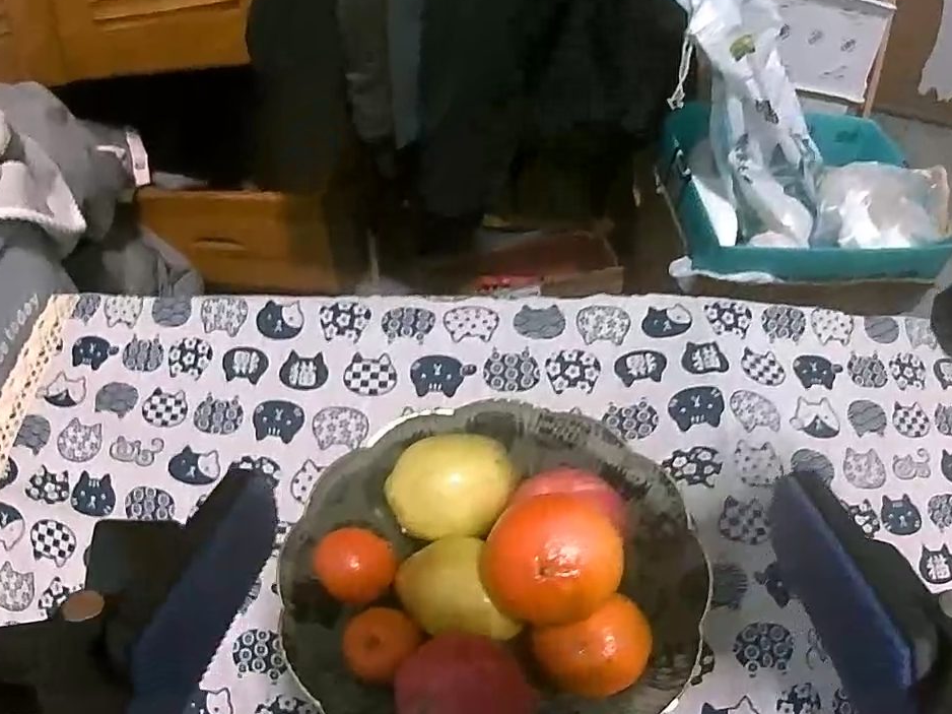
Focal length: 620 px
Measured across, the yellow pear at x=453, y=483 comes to eight centimetres.
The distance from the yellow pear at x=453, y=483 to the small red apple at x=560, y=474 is six centimetres.
